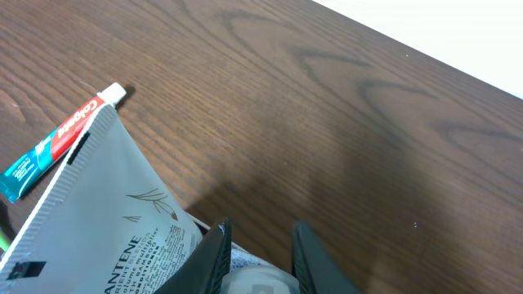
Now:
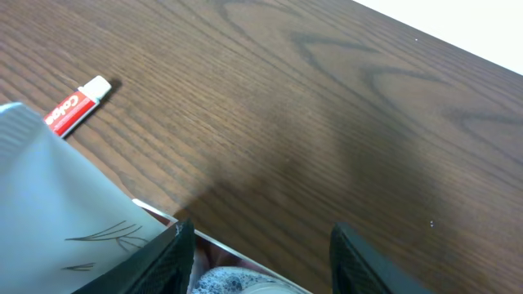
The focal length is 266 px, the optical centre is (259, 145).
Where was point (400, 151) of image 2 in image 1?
[389, 158]
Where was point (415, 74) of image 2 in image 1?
[405, 88]
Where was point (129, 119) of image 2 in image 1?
[142, 123]
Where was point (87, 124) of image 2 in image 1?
hidden
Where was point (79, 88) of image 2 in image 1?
[98, 94]
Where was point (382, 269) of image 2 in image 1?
on the gripper
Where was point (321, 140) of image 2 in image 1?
[316, 146]
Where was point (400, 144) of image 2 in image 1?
[389, 152]
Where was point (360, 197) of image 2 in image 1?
[351, 199]
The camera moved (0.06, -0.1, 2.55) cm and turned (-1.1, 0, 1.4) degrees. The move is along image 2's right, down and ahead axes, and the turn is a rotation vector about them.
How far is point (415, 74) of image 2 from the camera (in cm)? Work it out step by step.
Match in image 1: (405, 88)
Lens distortion: small
With the camera's turn undone = (405, 88) rotated by (1.1, 0, -1.4) degrees = (404, 79)
Parallax in x = 404 - 415 = -11 px
Pixels from centre = 404 - 259 = 145 px
Depth = (focal length * move right - pixels from centre * move ahead) / parallax = (266 * 0.06 - 145 * 2.55) / (-11) = (15.96 - 369.75) / (-11) = -353.79 / (-11) = 32.2 cm
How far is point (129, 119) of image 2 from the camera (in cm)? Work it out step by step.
Match in image 1: (142, 123)
Lens distortion: small
With the camera's turn undone = (142, 123) rotated by (1.1, 0, -1.4) degrees = (141, 121)
Parallax in x = 141 - 129 = 12 px
Pixels from centre = 141 - 259 = -118 px
Depth = (focal length * move right - pixels from centre * move ahead) / parallax = (266 * 0.06 - (-118) * 2.55) / 12 = (15.96 - (-300.9)) / 12 = 316.86 / 12 = 26.4 cm
